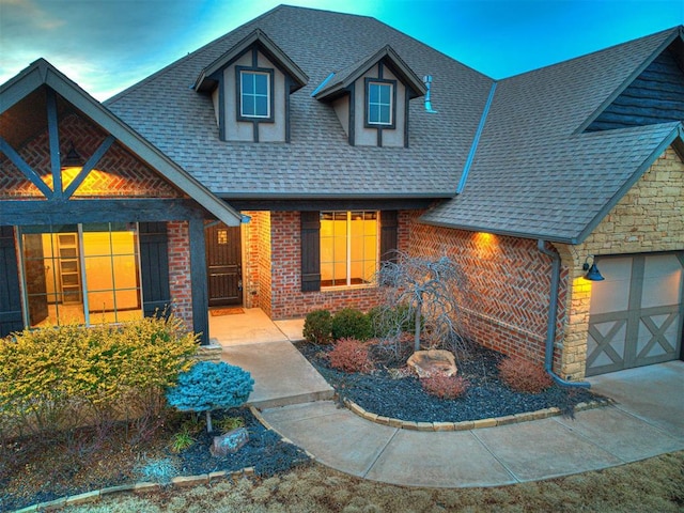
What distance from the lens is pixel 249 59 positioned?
35.0 ft

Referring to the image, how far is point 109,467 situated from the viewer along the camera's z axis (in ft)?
18.6

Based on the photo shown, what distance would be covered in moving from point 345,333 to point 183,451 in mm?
4514

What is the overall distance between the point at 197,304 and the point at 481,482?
517cm

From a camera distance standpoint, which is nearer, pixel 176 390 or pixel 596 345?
pixel 176 390

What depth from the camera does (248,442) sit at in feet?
20.4

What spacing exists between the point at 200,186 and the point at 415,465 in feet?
16.6

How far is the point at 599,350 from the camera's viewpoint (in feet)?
28.9

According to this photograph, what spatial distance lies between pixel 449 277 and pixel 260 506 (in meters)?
5.28

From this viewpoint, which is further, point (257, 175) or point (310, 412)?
point (257, 175)

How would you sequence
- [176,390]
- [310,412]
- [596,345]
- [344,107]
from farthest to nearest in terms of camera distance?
1. [344,107]
2. [596,345]
3. [310,412]
4. [176,390]

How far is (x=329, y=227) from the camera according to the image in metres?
12.2

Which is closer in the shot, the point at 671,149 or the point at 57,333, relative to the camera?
the point at 57,333

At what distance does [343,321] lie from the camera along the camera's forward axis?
996cm

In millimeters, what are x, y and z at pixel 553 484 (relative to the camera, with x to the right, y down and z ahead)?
(2438, 2635, 5617)

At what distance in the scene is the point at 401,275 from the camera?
8859 mm

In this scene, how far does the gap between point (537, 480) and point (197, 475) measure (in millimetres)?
3946

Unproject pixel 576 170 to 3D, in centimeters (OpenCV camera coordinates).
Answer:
(433, -159, 898)

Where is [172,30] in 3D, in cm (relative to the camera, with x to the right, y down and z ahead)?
(-475, -634, 1364)

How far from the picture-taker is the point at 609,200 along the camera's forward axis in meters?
7.60

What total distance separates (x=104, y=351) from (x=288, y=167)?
233 inches

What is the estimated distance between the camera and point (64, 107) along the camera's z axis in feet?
24.5

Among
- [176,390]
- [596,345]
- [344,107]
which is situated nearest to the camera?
[176,390]
